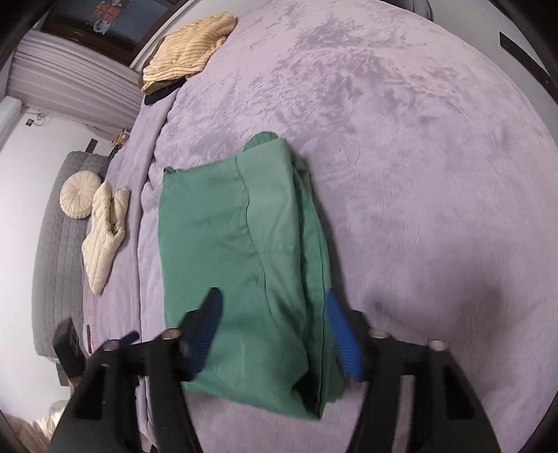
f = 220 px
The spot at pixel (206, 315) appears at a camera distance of 3 in.
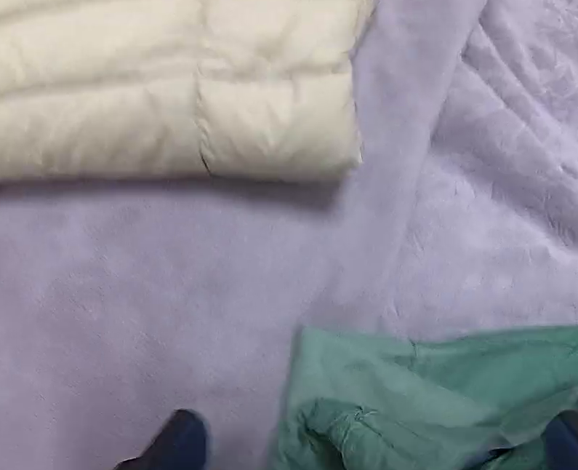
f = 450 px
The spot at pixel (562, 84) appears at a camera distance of 14 in.
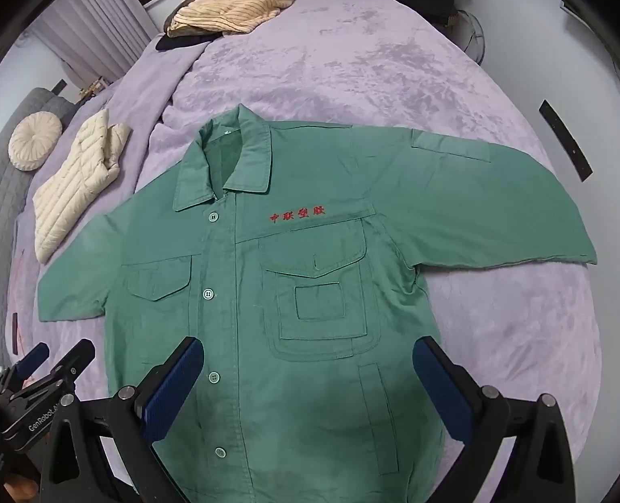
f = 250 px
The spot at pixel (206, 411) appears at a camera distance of 10 in.
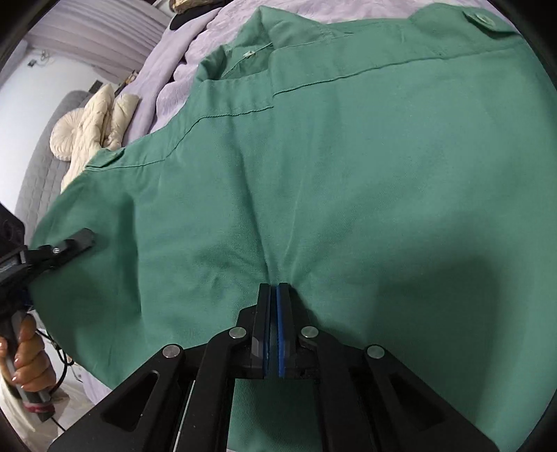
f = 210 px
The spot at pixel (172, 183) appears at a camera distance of 7 in.
